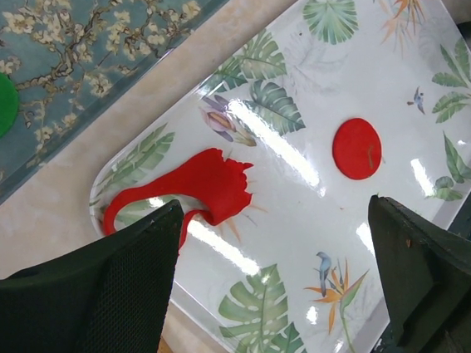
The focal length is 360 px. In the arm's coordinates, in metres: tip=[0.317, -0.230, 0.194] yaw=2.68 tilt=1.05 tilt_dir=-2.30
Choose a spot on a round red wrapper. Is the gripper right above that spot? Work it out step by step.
Round red wrapper: pixel (357, 141)
Where the gripper would land: (195, 204)
Error right in the picture ≈ 0.169 m
Error up in the picture ≈ 0.067 m
Picture right, in the arm's axes = (cos(yaw), sin(yaw)) = (cos(2.68), sin(2.68)) = (-0.895, 0.445)
Picture up, in the arm's axes = (-sin(yaw), cos(yaw)) = (-0.445, -0.895)
Move = error right × picture right + error up × picture up = 0.169 × (-0.895, 0.445) + 0.067 × (-0.445, -0.895) = (-0.181, 0.015) m
Target = tip + move = (0.317, -0.230) + (-0.181, 0.015) = (0.136, -0.215) m
Distance to move = √((-0.181)² + 0.015²) = 0.182 m
Lined up (within 0.02 m)? 0.182 ≥ 0.02, so no
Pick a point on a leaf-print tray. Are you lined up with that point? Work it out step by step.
Leaf-print tray: pixel (360, 56)
Where the gripper would land: (195, 204)
Error right in the picture ≈ 0.173 m
Error up in the picture ≈ 0.162 m
Picture right, in the arm's axes = (cos(yaw), sin(yaw)) = (cos(2.68), sin(2.68)) = (-0.895, 0.445)
Picture up, in the arm's axes = (-sin(yaw), cos(yaw)) = (-0.445, -0.895)
Move = error right × picture right + error up × picture up = 0.173 × (-0.895, 0.445) + 0.162 × (-0.445, -0.895) = (-0.227, -0.068) m
Target = tip + move = (0.317, -0.230) + (-0.227, -0.068) = (0.090, -0.298) m
Distance to move = √((-0.227)² + (-0.068)²) = 0.237 m
Lined up (within 0.02 m)? 0.237 ≥ 0.02, so no
